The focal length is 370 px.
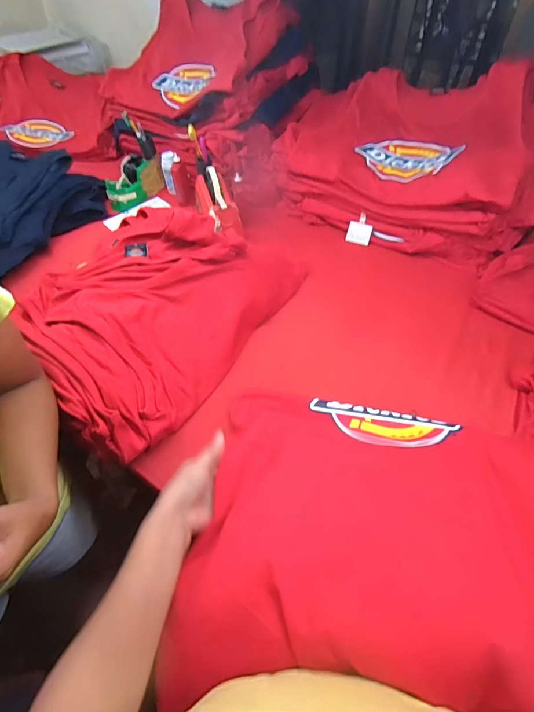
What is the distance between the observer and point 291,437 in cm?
54.8

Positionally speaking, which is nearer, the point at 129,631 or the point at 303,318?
the point at 129,631

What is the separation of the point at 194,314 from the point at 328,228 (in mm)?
440

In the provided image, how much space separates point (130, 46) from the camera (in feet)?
4.479

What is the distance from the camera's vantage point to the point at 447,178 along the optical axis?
737 millimetres

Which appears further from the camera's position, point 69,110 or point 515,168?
point 69,110

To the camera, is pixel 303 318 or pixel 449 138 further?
pixel 449 138

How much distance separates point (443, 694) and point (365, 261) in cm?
72.0

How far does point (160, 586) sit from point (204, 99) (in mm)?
977

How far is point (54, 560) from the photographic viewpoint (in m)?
0.632

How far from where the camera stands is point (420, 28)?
1.279m

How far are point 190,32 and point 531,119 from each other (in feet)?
2.957

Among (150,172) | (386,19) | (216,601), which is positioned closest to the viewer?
(216,601)

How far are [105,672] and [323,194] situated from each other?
89.0 centimetres

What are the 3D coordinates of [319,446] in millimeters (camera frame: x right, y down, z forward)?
(78, 132, 539)

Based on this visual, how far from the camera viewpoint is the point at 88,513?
676 millimetres

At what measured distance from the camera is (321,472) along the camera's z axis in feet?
1.672

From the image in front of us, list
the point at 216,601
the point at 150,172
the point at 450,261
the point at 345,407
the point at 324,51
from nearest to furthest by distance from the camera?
1. the point at 216,601
2. the point at 345,407
3. the point at 450,261
4. the point at 150,172
5. the point at 324,51

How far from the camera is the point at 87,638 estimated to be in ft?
1.080

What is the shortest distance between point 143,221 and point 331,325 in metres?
0.428

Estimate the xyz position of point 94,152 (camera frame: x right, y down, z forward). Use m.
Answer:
(-0.549, -0.648, 1.174)

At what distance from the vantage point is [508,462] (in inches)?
18.96

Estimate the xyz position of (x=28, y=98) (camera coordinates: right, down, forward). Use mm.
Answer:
(-799, -865, 1236)
